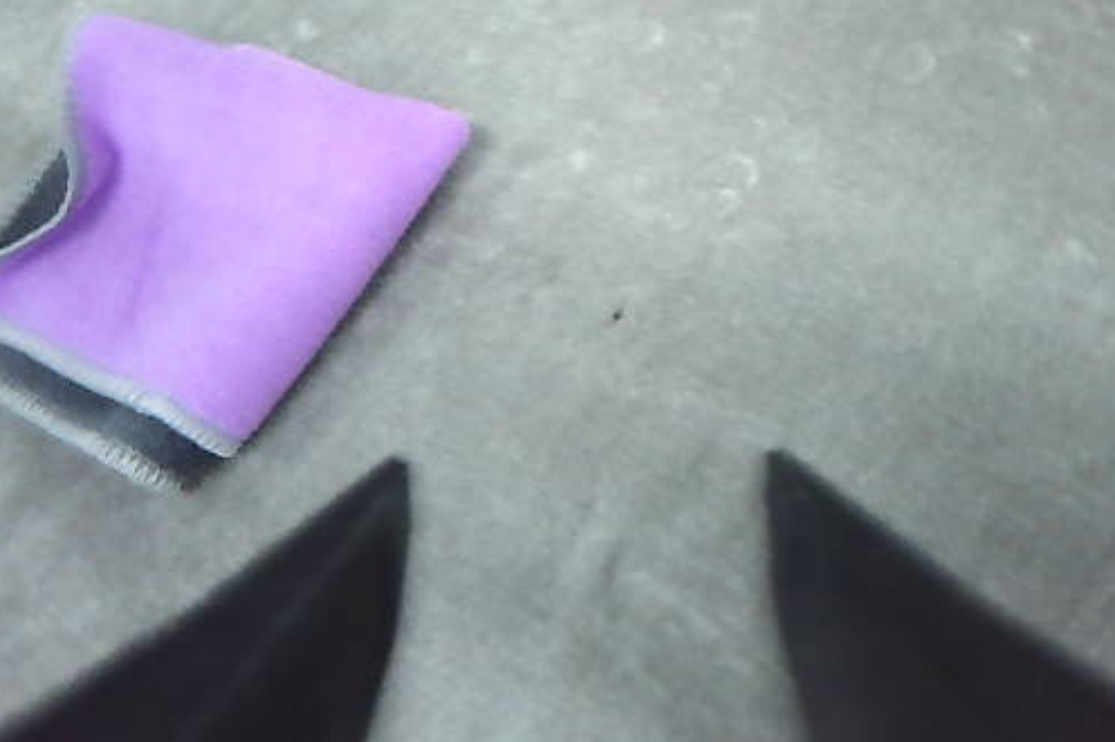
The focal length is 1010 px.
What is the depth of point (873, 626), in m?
0.086
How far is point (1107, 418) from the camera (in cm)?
23.9
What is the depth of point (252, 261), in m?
0.304
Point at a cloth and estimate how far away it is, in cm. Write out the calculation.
Pixel: (216, 236)
Edge pixels: (75, 446), (288, 59)
Span in the image = √((288 − 75)² + (446 − 59)²) = 442 px
Actual span ≈ 13.3 cm
Depth = focal length × actual span ÷ span in the image = 1010 × 13.3 ÷ 442 = 30.4 cm
